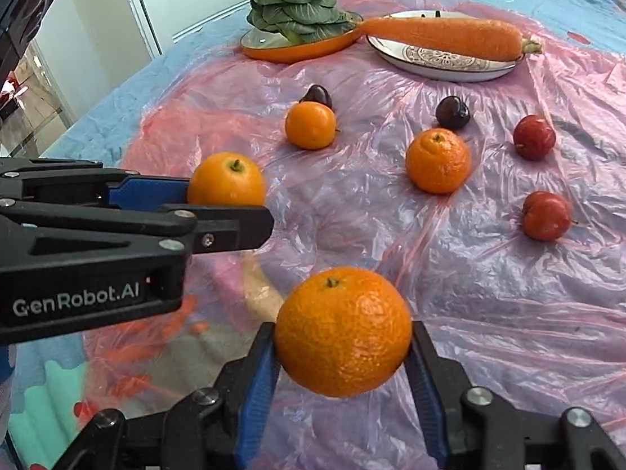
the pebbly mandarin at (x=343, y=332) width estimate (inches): 1.7
